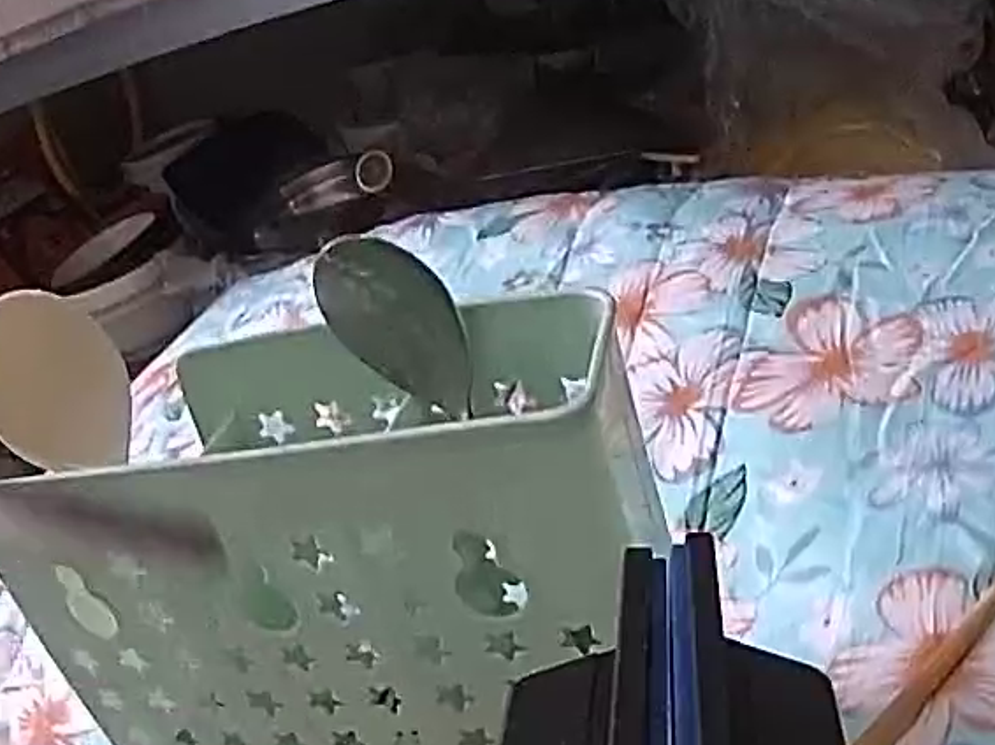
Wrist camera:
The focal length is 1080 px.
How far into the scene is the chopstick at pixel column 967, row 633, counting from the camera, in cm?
29.2cm
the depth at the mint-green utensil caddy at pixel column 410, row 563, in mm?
235mm
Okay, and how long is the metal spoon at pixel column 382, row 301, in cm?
4.9cm
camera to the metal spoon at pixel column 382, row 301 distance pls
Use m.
0.268m
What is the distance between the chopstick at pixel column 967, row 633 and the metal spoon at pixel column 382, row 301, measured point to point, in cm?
18.6cm
